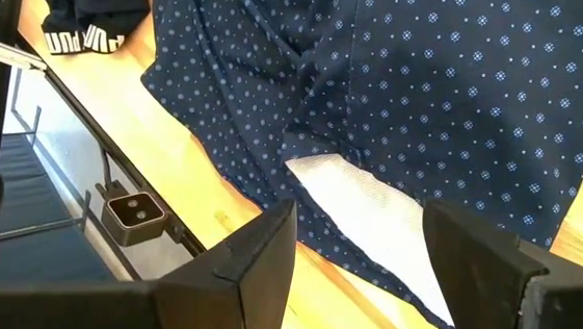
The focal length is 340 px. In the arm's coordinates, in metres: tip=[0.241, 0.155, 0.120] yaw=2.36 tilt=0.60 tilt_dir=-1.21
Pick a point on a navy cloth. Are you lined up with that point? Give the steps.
Navy cloth: pixel (435, 71)
Going straight down, the gripper lands at: (449, 166)
Offset right in the image ~ -0.006 m
Offset up in the image ~ 0.056 m
Image right, in the arm's axes = (cos(yaw), sin(yaw)) = (cos(2.36), sin(2.36)) = (-0.710, 0.704)
Image up, in the arm's axes = (-sin(yaw), cos(yaw)) = (-0.704, -0.710)
Move = offset right * image right + offset up * image up = -0.006 * (-0.710, 0.704) + 0.056 * (-0.704, -0.710) = (-0.035, -0.044) m
Goal = tip + move = (0.241, 0.155) + (-0.035, -0.044) = (0.206, 0.111) m
Length of the move = sqrt((-0.035)**2 + (-0.044)**2) = 0.056 m
Lined up (within 0.02 m)? 0.056 >= 0.02, so no
